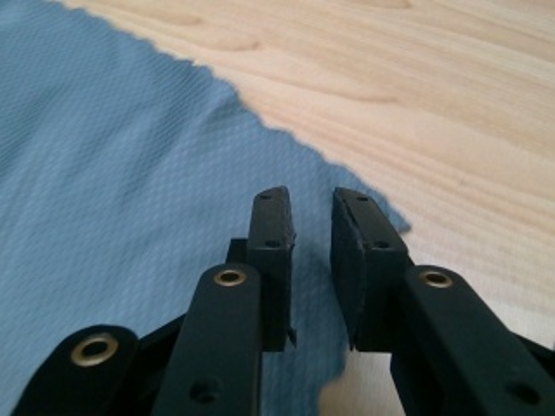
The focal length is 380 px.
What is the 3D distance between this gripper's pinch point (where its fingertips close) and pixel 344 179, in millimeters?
29

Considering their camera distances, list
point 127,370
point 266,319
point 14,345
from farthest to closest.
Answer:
point 14,345
point 266,319
point 127,370

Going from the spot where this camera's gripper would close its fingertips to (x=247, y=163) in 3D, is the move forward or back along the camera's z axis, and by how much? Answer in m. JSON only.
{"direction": "forward", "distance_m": 0.020}

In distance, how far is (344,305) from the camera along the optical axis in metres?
0.087

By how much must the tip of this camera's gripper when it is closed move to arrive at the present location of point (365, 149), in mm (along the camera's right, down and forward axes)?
(23, -30, 26)

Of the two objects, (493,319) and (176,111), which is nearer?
(493,319)

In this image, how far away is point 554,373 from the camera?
59 mm

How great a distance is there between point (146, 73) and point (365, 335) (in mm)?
139

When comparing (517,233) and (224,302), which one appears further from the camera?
(517,233)

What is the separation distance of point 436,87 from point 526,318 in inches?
3.66

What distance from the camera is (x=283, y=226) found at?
8.3 centimetres

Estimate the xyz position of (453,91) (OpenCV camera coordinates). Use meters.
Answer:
(0.071, -0.047, 0.151)

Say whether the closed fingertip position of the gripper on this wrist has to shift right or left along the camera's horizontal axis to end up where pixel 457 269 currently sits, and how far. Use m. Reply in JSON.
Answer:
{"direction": "right", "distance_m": 0.046}

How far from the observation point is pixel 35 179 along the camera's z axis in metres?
0.135

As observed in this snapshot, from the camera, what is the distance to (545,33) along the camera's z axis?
6.62 inches

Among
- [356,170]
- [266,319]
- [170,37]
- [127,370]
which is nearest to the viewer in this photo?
[127,370]

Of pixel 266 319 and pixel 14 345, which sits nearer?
pixel 266 319

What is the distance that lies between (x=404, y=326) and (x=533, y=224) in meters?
0.080

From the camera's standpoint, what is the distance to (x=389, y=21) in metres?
0.174

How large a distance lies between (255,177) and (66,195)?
0.222 ft

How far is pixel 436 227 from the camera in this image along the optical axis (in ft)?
0.400

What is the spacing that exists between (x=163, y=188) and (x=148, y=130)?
2.9cm

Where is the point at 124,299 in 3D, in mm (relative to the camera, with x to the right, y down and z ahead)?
(-39, 23, 96)

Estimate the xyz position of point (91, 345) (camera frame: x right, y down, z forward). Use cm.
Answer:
(-3.0, 2.2, 6.0)

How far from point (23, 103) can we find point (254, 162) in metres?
0.102

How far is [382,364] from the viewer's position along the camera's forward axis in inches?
4.02

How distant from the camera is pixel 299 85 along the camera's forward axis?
0.507 ft
